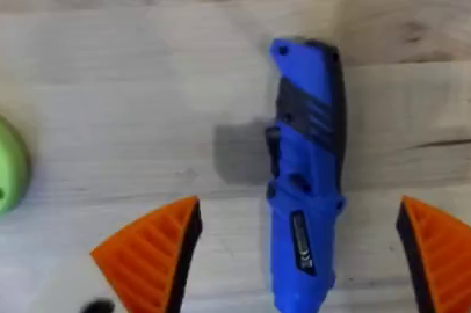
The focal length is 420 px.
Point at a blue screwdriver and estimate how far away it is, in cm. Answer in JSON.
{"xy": [303, 197], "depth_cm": 30.3}
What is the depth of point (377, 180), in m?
0.36
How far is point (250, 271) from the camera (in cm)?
37.3
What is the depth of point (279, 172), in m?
0.31
